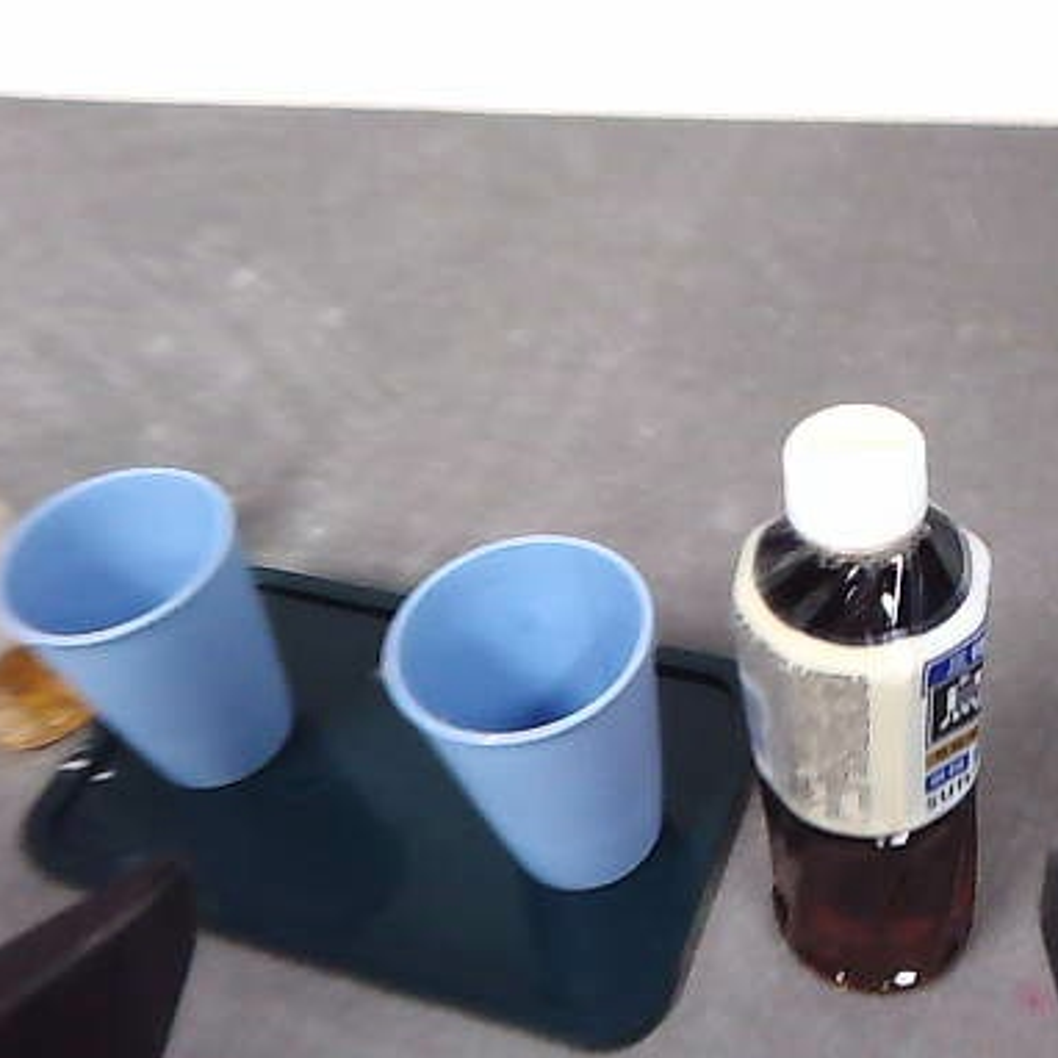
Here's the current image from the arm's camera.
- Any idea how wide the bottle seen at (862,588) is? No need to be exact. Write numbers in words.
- fifty-six millimetres
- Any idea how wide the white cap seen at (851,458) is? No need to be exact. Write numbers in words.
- thirty millimetres
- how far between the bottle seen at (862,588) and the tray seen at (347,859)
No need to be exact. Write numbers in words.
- two hundred fifty-four millimetres
